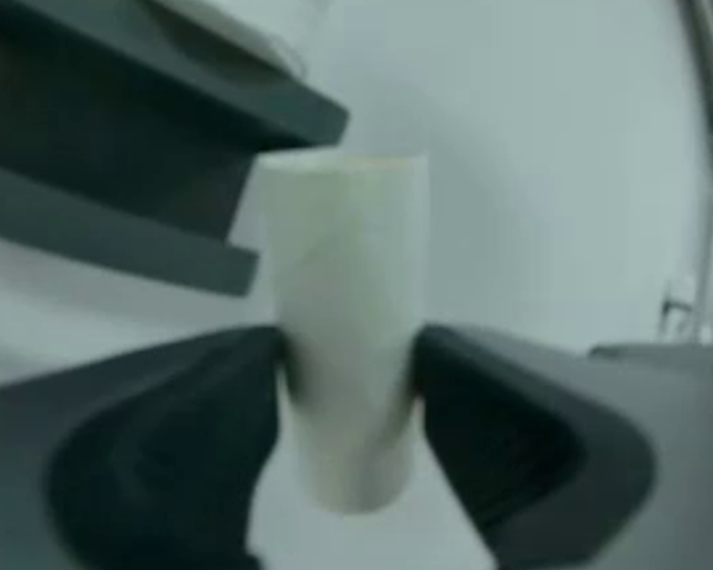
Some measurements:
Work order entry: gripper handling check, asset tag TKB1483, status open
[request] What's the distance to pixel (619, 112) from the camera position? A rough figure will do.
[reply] approximately 64 centimeters
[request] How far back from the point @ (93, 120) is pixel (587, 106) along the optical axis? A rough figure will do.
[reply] approximately 36 centimeters
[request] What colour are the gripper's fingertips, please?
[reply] Black or dark grey
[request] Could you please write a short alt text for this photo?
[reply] A blurry close-up shows a robot gripper holding a pale cylindrical object upright.
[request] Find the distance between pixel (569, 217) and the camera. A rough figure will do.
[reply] approximately 52 centimeters
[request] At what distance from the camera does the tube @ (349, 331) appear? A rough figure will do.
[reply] approximately 10 centimeters
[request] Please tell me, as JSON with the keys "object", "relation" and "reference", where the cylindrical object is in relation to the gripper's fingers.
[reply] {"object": "cylindrical object", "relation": "between", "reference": "gripper fingers"}
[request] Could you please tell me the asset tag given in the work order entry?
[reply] TKB1483
